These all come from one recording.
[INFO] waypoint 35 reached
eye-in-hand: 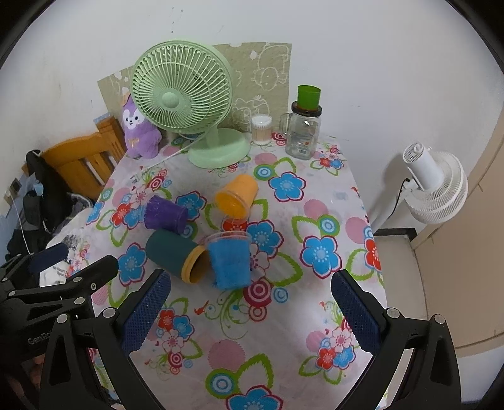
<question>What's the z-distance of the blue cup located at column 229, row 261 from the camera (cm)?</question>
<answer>~27.9 cm.</answer>
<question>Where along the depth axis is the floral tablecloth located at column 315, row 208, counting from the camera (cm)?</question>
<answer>~39.6 cm.</answer>
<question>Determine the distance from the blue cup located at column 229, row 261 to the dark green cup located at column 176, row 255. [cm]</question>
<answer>~8.7 cm.</answer>
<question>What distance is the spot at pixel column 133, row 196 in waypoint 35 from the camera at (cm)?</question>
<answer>~44.6 cm.</answer>
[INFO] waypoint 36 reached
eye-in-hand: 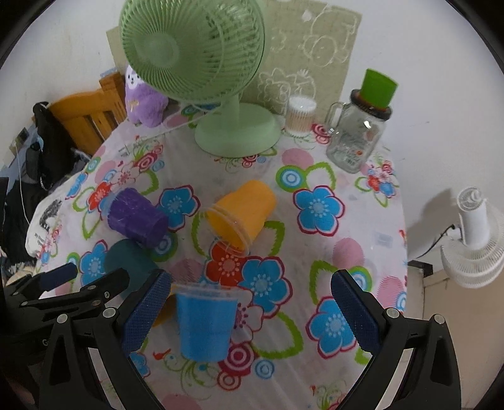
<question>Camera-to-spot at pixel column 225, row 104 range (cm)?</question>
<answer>~31.3 cm.</answer>
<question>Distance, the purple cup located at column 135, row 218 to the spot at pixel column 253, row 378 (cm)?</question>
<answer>~25.3 cm.</answer>
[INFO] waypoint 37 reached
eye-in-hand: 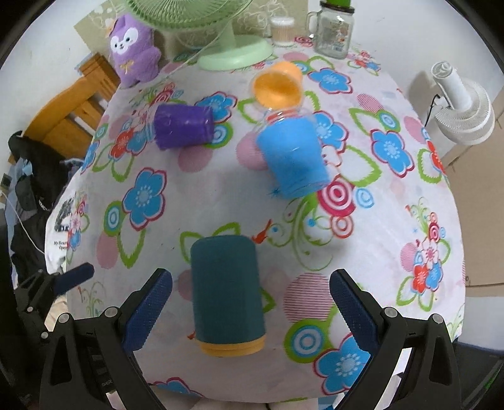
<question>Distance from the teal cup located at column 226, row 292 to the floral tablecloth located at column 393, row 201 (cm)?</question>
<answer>~23.0 cm.</answer>
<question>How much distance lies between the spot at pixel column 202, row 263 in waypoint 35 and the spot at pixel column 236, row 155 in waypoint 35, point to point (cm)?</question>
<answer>~29.5 cm.</answer>
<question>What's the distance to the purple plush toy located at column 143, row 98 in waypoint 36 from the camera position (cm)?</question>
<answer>~33.4 cm.</answer>
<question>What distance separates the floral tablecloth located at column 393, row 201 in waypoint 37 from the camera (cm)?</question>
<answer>~20.5 cm.</answer>
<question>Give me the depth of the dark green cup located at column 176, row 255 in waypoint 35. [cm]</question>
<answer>~29.0 cm.</answer>
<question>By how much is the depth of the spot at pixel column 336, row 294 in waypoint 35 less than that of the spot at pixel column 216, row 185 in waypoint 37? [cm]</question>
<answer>14.4 cm.</answer>
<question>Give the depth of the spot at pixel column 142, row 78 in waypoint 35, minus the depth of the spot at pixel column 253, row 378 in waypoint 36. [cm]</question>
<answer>6.8 cm.</answer>
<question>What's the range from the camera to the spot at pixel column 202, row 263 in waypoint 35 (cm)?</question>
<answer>~32.6 cm.</answer>
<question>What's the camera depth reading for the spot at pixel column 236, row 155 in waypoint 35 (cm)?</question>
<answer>~49.0 cm.</answer>
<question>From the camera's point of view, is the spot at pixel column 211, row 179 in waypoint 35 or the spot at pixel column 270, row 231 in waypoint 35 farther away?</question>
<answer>The spot at pixel column 211, row 179 in waypoint 35.</answer>
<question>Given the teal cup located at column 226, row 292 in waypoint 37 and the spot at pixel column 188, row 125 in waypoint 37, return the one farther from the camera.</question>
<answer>The spot at pixel column 188, row 125 in waypoint 37.</answer>
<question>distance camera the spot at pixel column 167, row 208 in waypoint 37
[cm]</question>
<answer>~24.3 cm.</answer>
